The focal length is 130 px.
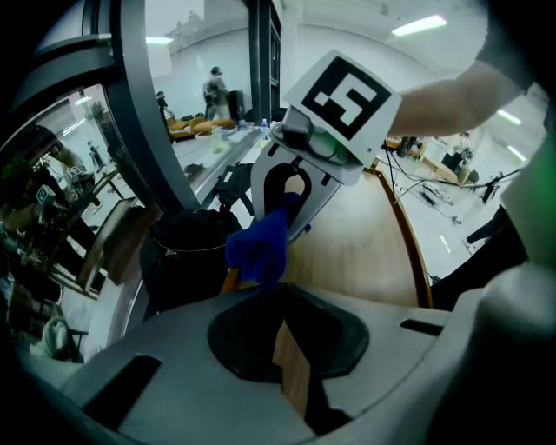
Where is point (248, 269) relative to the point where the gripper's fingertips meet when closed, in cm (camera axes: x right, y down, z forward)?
(-4.1, -0.3, 1.5)

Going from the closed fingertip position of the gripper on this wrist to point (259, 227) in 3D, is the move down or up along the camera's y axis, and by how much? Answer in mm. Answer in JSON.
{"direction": "up", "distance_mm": 47}

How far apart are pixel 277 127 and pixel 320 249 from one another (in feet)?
0.54

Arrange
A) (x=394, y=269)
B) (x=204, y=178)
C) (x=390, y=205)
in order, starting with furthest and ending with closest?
1. (x=204, y=178)
2. (x=390, y=205)
3. (x=394, y=269)

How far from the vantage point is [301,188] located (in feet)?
0.87

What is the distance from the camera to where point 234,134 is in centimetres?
128.6

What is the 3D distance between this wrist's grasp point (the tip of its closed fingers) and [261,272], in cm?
2.6

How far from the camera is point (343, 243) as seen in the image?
19.2cm

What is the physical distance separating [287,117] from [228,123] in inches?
75.74

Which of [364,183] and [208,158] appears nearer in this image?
[364,183]

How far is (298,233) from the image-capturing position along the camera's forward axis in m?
0.16

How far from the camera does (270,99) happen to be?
4.269ft

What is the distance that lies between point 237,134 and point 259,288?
1.64 meters

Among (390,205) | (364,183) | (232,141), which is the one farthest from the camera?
(232,141)

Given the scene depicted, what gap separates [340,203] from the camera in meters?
0.25

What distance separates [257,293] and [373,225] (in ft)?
0.77

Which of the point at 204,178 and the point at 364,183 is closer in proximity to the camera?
the point at 364,183

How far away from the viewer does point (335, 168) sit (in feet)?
0.40

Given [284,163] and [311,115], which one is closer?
[311,115]

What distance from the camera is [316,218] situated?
8.63 inches

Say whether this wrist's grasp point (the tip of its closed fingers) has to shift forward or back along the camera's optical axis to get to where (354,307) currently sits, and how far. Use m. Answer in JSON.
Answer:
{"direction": "back", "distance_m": 0.053}

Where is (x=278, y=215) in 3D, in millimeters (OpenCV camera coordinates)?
(-3, -4, 141)

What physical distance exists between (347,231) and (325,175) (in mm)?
121

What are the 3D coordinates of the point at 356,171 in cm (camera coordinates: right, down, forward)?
(7.6, -4.9, 11.8)

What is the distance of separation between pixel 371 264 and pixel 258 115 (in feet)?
6.39

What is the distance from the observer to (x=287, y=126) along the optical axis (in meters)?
0.10

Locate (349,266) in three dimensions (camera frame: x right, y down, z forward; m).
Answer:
(0.097, 0.066, 0.170)
